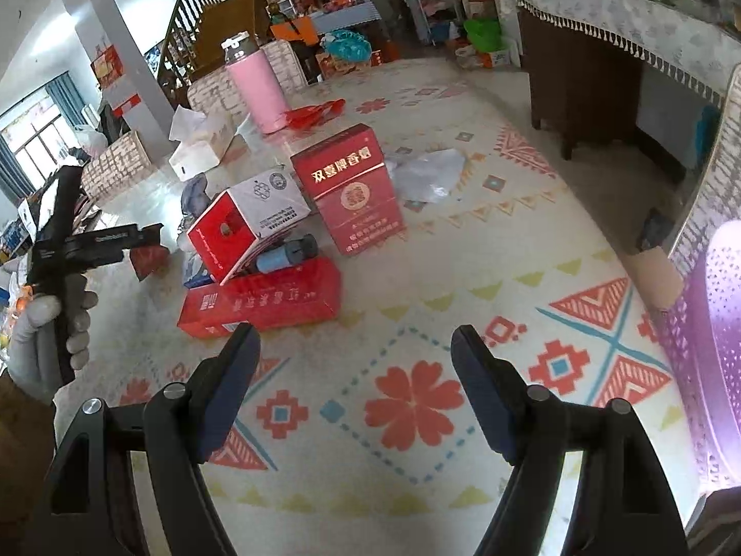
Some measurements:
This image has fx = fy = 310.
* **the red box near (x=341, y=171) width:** 5.3 cm
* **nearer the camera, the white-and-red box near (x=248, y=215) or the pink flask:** the white-and-red box
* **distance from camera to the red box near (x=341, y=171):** 19.7 cm
